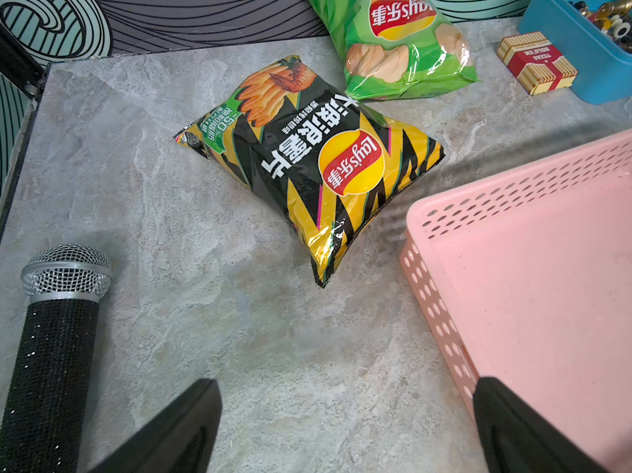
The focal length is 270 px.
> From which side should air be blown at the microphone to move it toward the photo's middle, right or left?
left
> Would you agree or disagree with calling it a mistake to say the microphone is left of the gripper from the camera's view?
disagree
